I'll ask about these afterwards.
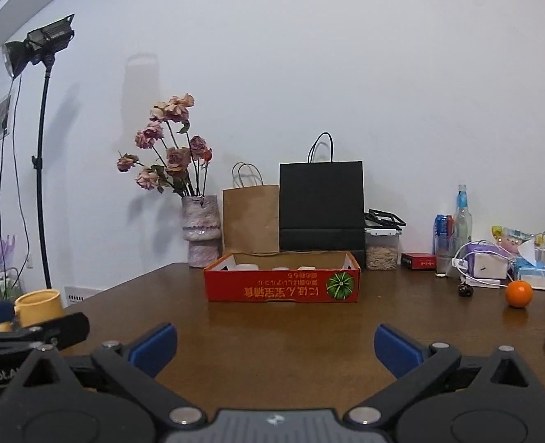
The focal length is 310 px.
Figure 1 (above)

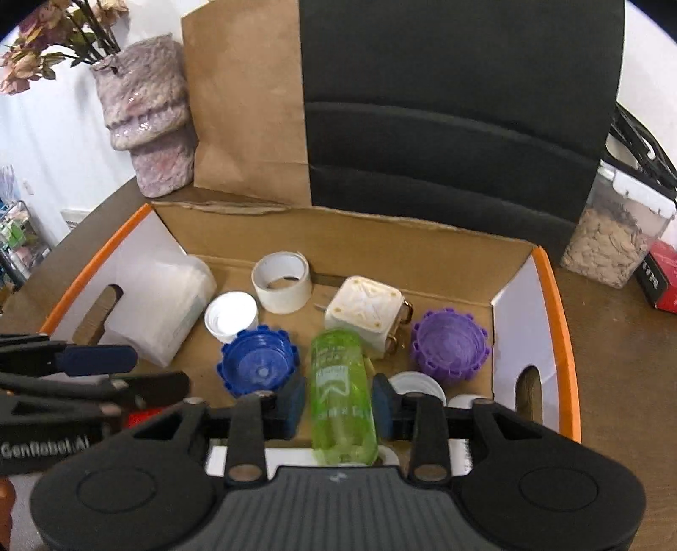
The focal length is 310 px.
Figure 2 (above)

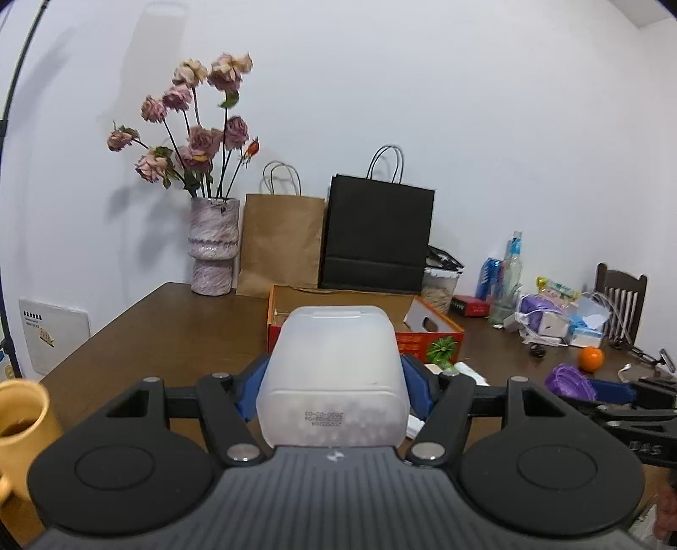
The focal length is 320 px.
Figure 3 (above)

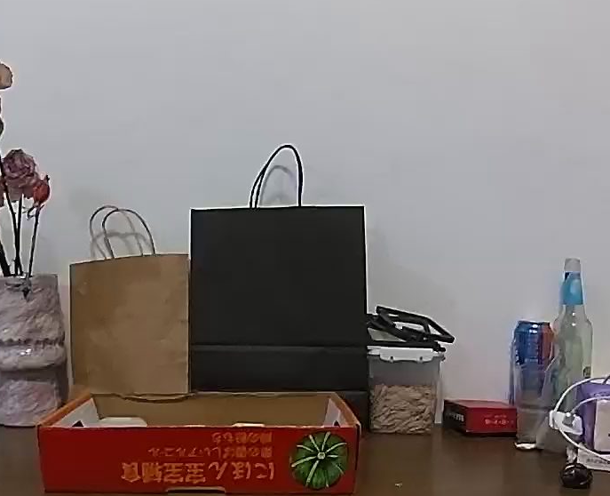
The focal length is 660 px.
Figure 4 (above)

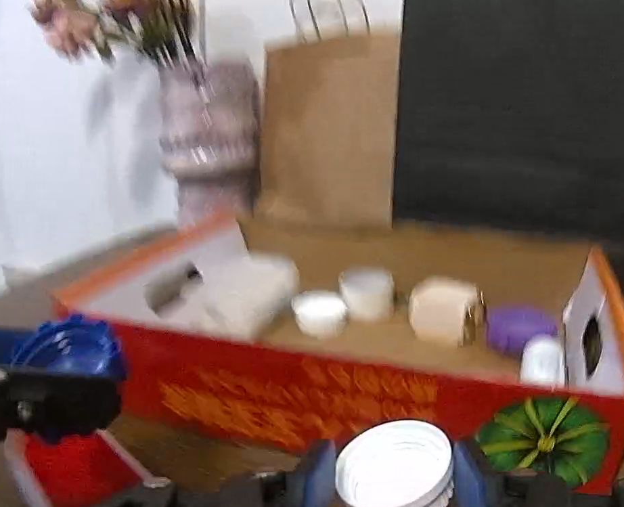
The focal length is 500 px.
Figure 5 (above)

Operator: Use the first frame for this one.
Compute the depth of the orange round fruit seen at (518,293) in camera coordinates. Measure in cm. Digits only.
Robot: 44.9
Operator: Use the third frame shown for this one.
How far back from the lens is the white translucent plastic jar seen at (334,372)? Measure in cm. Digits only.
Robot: 10.7
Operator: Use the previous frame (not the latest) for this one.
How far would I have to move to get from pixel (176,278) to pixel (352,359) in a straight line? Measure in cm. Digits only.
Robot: 28.7
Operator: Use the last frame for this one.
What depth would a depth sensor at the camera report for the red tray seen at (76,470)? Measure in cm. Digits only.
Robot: 20.1
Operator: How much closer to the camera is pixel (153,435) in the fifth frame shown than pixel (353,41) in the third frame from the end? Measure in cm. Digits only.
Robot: 43.2
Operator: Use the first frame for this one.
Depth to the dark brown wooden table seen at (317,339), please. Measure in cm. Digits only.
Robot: 43.3
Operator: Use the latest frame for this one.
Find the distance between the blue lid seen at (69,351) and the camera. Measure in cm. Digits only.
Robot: 18.2
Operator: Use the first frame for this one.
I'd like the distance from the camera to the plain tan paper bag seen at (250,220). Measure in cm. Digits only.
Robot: 98.6
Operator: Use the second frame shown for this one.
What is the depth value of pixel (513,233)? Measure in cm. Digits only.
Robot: 24.4
